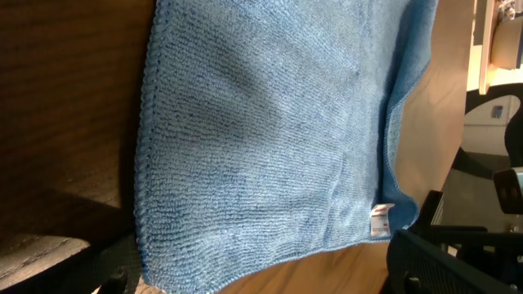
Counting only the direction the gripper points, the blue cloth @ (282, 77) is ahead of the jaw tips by 75 millimetres.
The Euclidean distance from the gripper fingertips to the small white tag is 210 millimetres.
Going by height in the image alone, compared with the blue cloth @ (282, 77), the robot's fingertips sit lower.
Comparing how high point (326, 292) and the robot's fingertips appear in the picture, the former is lower.
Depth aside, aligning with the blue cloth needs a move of 11 millimetres to the right and 43 millimetres up.
